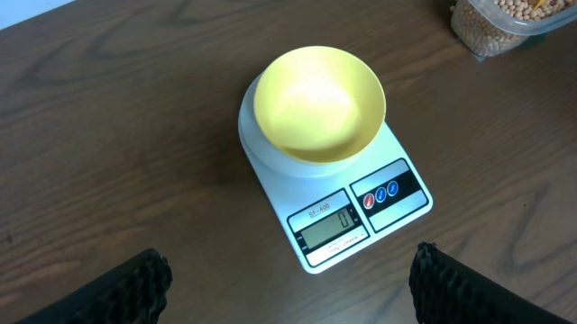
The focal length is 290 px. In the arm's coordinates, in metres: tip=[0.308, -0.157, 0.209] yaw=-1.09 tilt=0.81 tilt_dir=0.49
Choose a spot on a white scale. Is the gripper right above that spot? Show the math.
White scale: pixel (343, 202)
Spot straight below the gripper: (289, 269)
Gap right in the image ≈ 0.054 m
Gap up in the image ≈ 0.064 m
Image right, in the arm's axes = (cos(yaw), sin(yaw)) = (cos(-1.09), sin(-1.09)) = (0.462, -0.887)
Image up, in the arm's axes = (-sin(yaw), cos(yaw)) = (0.887, 0.462)
Move = gap right × image right + gap up × image up = 0.054 × (0.462, -0.887) + 0.064 × (0.887, 0.462) = (0.082, -0.018) m
Target = tip + move = (0.308, -0.157) + (0.082, -0.018) = (0.390, -0.175) m
Distance to move = √(0.082² + (-0.018)²) = 0.084 m
Lined up (within 0.02 m)? 0.084 ≥ 0.02, so no
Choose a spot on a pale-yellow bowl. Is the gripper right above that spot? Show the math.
Pale-yellow bowl: pixel (319, 95)
Spot straight below the gripper: (289, 269)
Gap right in the image ≈ 0.029 m
Gap up in the image ≈ 0.175 m
Image right, in the arm's axes = (cos(yaw), sin(yaw)) = (cos(-1.09), sin(-1.09)) = (0.462, -0.887)
Image up, in the arm's axes = (-sin(yaw), cos(yaw)) = (0.887, 0.462)
Move = gap right × image right + gap up × image up = 0.029 × (0.462, -0.887) + 0.175 × (0.887, 0.462) = (0.169, 0.055) m
Target = tip + move = (0.308, -0.157) + (0.169, 0.055) = (0.477, -0.102) m
Distance to move = √(0.169² + 0.055²) = 0.178 m
Lined up (within 0.02 m)? 0.178 ≥ 0.02, so no
